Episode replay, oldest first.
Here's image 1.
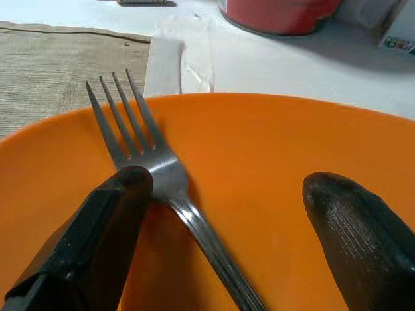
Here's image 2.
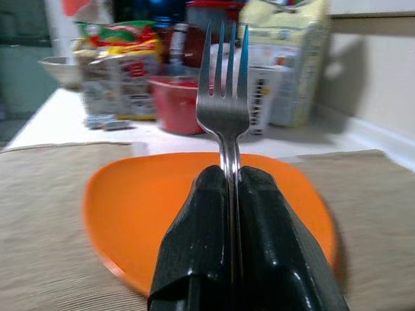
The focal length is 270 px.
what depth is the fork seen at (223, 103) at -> about 5.2 inches
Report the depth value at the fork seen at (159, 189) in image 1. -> about 4.3 inches
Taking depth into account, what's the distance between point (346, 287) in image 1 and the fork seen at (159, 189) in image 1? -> about 2.8 inches
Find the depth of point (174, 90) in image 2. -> about 16.4 inches
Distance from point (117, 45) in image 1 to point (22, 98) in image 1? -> about 3.0 inches
